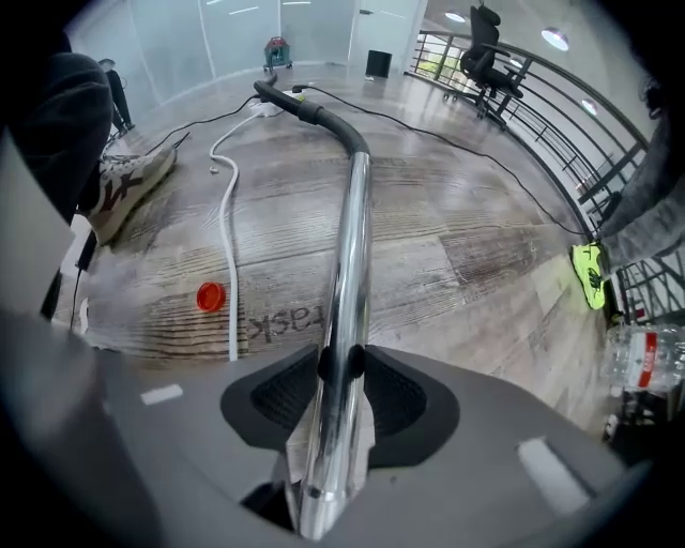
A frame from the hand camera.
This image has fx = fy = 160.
Give me the range from the camera to point 195,319.
(1) 0.136 m
(2) 0.070 m
=> (1)
What distance is point 226,304 from the camera at?
(1) 0.147 m
(2) 0.072 m
(3) 0.614 m
(4) 0.300 m
=> (1)
How far do you reckon point 348,380 is from point 302,152?
(1) 0.507 m
(2) 0.257 m
(3) 0.361 m
=> (3)
